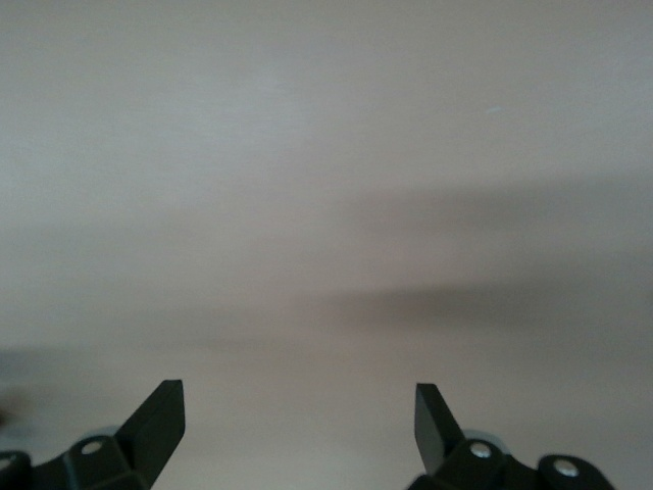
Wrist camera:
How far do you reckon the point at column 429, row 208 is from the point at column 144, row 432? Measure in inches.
9.6 inches or so.
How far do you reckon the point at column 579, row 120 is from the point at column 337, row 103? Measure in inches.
6.8 inches or so.
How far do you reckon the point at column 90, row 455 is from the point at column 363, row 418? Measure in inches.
11.2 inches or so.
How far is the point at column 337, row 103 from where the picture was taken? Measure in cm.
Its depth is about 29.5 centimetres.
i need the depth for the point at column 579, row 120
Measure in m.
Its depth is about 0.276 metres.
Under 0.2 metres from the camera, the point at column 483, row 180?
No
